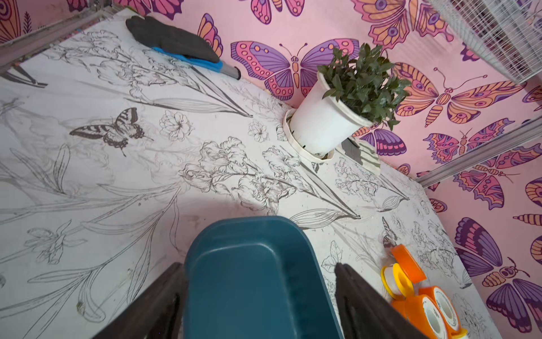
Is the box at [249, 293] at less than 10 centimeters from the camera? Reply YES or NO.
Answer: NO
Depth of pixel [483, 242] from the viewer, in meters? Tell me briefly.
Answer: The estimated depth of pixel [483, 242] from the camera is 0.606 meters.
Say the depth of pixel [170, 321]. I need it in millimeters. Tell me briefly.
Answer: Pixel [170, 321] lies at roughly 76 millimeters from the camera.
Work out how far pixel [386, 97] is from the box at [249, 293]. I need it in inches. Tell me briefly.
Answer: distance from pixel [386, 97] to the box at [249, 293] is roughly 15.2 inches
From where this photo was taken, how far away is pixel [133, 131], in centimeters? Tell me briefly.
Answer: The z-distance from the camera to pixel [133, 131] is 29.1 centimeters.
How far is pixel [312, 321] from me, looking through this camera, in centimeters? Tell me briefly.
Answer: Pixel [312, 321] lies at roughly 23.1 centimeters from the camera.
